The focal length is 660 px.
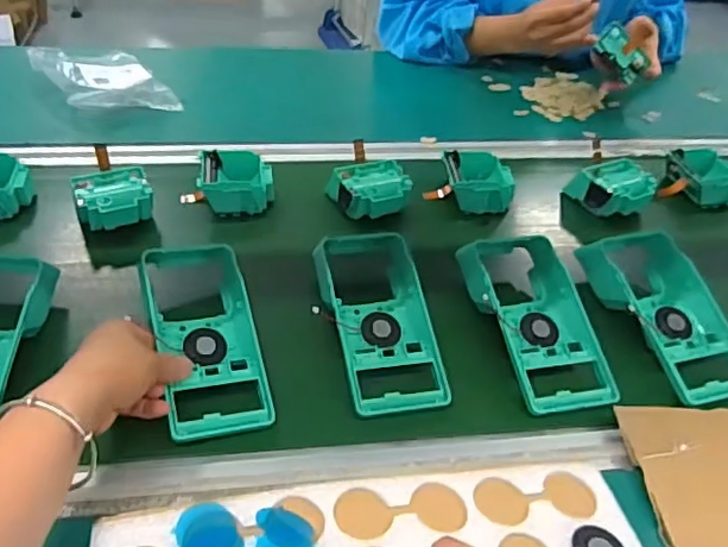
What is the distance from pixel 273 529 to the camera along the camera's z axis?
0.381 m

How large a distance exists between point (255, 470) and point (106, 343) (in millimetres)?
144

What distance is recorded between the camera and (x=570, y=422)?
0.540 metres

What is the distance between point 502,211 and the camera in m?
0.760

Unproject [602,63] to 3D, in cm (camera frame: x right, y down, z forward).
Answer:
(33.5, -29.5, 96.3)

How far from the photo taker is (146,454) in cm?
47.5

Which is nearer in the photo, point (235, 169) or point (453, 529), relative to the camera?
point (453, 529)

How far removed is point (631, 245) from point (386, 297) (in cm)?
26.7

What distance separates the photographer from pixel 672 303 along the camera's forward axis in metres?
0.669

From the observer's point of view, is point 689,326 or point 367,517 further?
point 689,326

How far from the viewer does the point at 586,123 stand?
0.969 metres

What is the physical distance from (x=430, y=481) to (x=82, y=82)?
682 mm

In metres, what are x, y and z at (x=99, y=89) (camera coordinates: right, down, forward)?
(-0.338, -0.234, 0.829)

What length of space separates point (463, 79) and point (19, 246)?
0.715 meters

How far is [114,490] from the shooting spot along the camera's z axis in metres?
0.454

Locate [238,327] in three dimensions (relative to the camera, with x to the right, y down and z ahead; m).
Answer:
(-0.107, 0.046, 0.554)

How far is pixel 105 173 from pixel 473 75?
0.632 meters

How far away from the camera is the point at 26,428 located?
34.6 centimetres

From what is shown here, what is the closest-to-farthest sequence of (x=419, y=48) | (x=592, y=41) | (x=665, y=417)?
(x=665, y=417)
(x=592, y=41)
(x=419, y=48)

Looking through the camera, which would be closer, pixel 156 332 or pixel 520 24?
pixel 156 332

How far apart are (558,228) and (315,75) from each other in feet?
1.870

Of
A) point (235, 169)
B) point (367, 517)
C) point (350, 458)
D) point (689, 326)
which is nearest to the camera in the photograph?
point (367, 517)

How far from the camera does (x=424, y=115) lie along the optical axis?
1.051m
